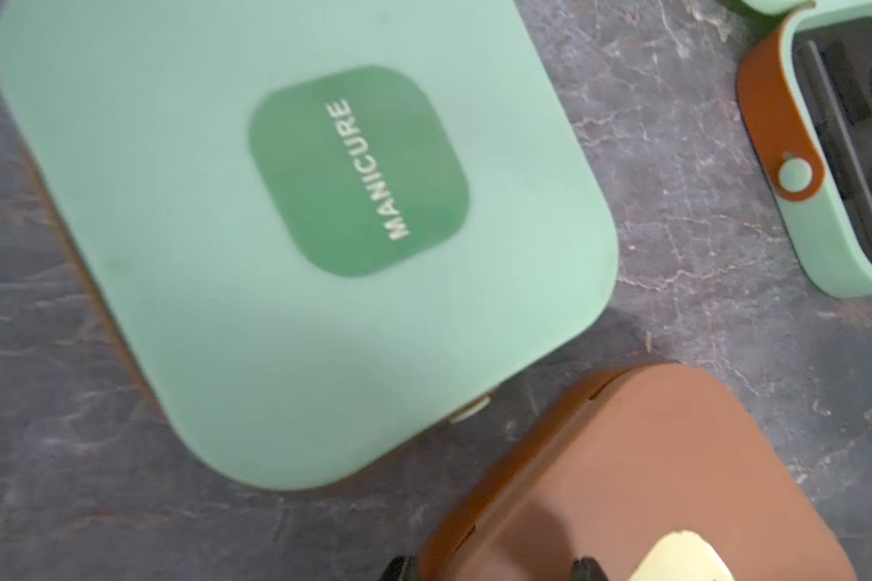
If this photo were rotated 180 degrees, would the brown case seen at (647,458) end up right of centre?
No
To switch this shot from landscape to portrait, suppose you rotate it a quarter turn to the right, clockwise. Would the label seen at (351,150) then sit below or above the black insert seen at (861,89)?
Above
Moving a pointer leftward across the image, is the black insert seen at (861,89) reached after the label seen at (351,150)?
No
